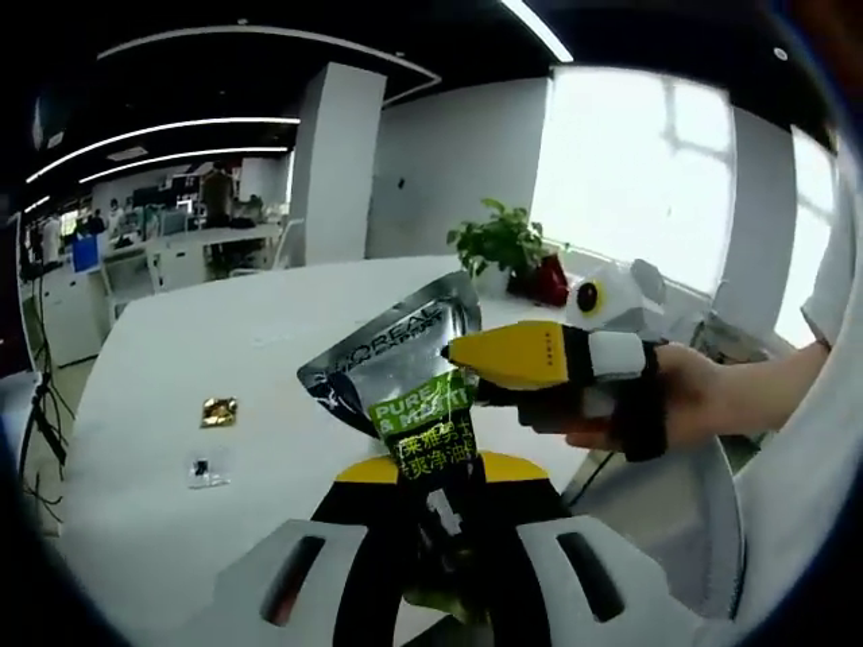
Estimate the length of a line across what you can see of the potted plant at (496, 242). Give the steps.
Actual size ≈ 27.3 cm
Opposite edges: (478, 223), (527, 276)
Apparent size = sqrt((527 - 478)^2 + (276 - 223)^2) = 72 px
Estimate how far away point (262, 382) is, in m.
0.426
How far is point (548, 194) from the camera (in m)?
2.237
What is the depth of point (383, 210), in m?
3.629
